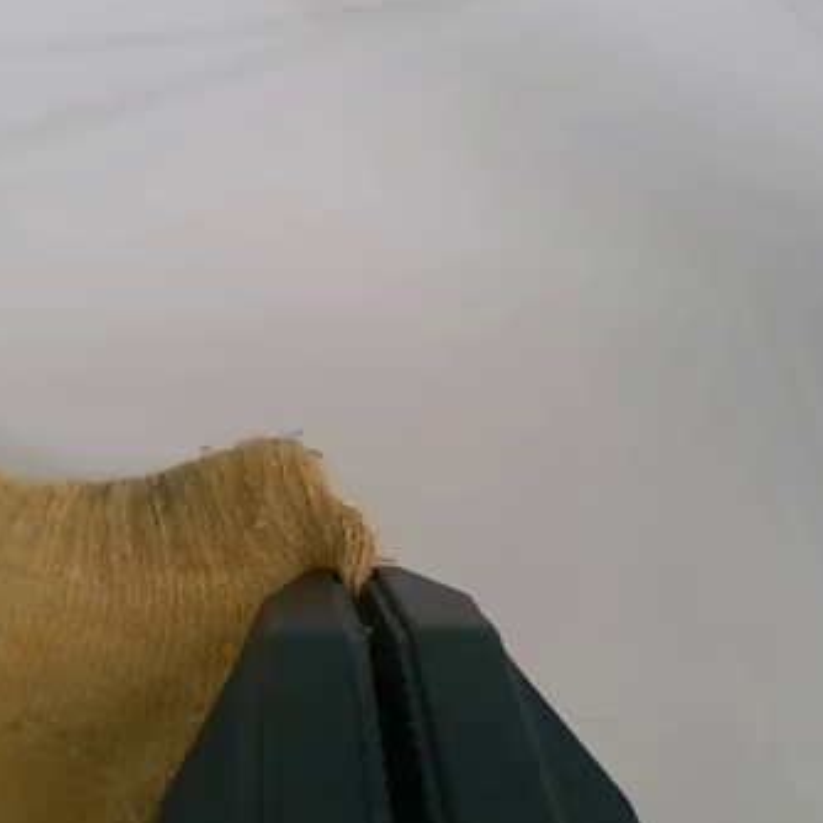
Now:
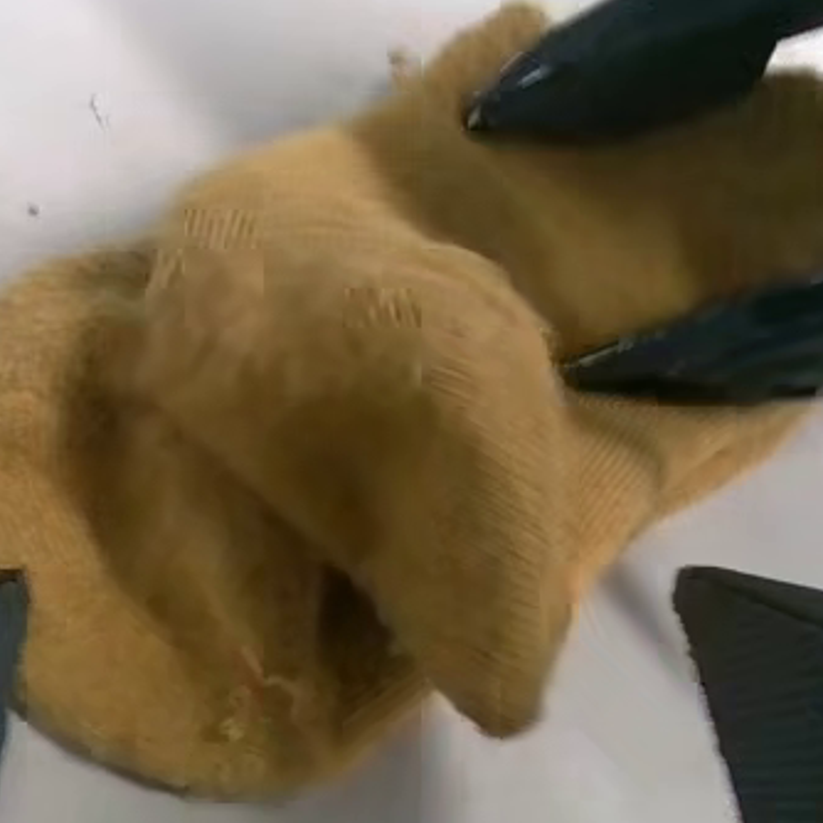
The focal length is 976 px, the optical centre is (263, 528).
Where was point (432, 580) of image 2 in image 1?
moved
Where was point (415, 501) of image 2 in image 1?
moved
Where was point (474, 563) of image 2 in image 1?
moved
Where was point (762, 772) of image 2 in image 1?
on the gripper
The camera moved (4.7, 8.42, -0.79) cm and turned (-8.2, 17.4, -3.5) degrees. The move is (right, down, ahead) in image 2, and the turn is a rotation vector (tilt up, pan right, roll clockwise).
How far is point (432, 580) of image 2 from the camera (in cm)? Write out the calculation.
Match in image 1: it moved, so can't triangulate
Estimated depth: about 9.1 cm
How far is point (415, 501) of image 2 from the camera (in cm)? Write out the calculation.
Match in image 1: it moved, so can't triangulate
Estimated depth: about 9.1 cm
